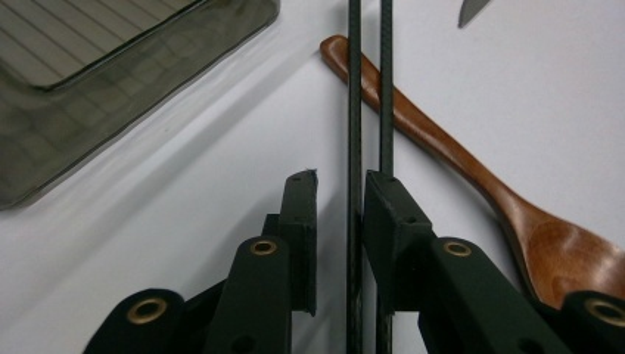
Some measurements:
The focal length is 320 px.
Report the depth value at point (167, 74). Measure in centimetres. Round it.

About 13 cm

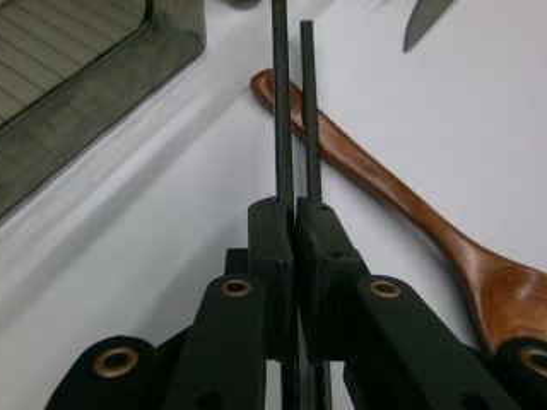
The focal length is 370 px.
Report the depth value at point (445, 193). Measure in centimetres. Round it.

About 15 cm

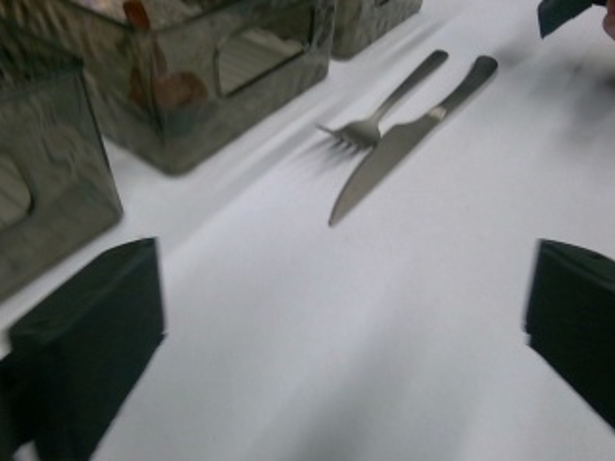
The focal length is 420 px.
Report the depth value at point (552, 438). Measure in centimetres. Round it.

About 15 cm

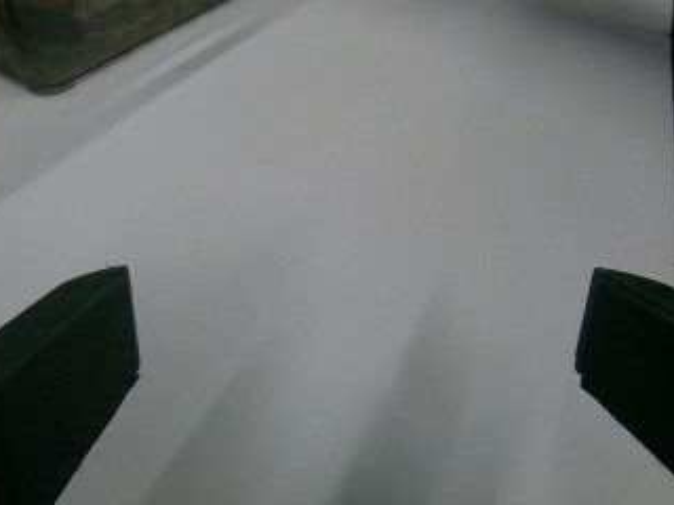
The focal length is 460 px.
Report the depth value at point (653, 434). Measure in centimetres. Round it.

About 7 cm

